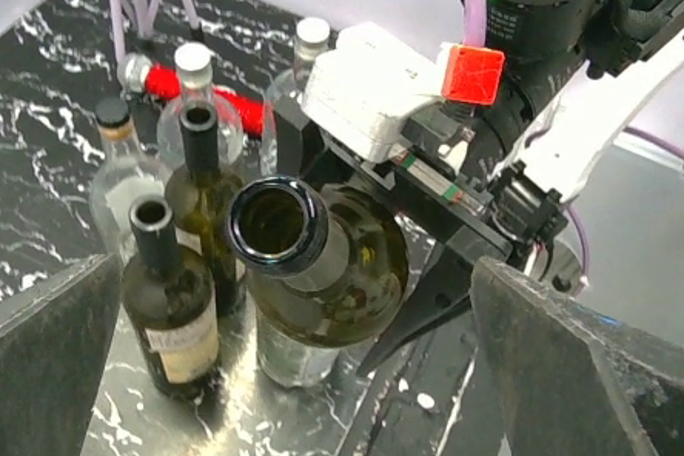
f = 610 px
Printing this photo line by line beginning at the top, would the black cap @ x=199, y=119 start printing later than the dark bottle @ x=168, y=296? no
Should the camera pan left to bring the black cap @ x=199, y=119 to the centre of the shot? yes
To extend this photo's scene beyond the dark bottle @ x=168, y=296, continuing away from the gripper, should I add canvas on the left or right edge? left
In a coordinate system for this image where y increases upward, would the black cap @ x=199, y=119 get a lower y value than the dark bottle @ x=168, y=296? no
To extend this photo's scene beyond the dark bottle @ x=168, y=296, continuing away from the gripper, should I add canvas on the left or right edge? left
